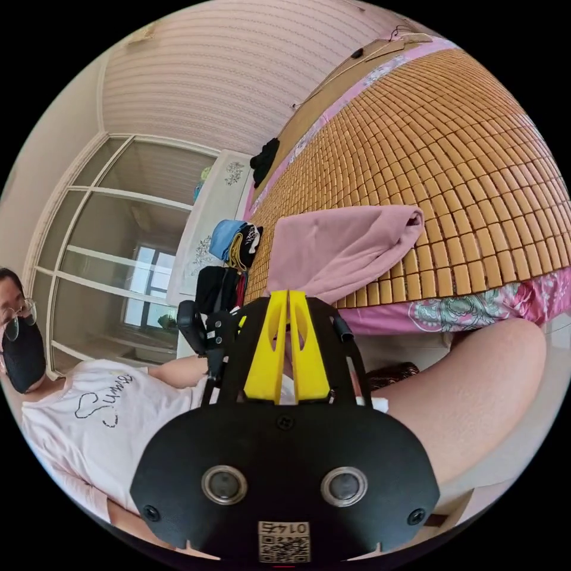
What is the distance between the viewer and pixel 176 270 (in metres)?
1.23

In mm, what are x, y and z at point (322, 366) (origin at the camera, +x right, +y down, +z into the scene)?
(15, 32, 68)

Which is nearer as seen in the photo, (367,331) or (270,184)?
(367,331)

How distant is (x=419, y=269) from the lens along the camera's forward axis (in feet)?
0.64

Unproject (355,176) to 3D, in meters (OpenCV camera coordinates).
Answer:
(0.171, -0.285, 0.338)

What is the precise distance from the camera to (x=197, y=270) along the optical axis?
1.30m

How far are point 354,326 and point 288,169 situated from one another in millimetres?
907

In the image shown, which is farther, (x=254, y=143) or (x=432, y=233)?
(x=254, y=143)

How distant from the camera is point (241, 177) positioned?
1.53m

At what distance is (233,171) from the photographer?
149.9 cm

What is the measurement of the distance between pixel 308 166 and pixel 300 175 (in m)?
0.07

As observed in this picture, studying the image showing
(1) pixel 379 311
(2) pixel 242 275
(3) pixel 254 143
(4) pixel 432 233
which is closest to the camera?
(4) pixel 432 233

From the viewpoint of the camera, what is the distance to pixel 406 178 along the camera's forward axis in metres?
0.21

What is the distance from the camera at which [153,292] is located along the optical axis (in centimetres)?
123.6

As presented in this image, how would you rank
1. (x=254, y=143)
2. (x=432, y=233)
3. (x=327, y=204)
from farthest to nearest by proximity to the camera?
(x=254, y=143) → (x=327, y=204) → (x=432, y=233)

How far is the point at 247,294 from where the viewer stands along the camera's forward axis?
0.93 m

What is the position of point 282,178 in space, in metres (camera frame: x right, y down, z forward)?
(-0.028, -0.649, 0.834)

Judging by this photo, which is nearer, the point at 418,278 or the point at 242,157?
the point at 418,278

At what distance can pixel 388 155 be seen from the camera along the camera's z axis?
245 millimetres

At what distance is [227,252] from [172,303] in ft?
2.53

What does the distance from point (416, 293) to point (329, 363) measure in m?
0.21

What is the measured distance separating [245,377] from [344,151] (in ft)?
1.93

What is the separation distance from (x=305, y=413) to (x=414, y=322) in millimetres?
245
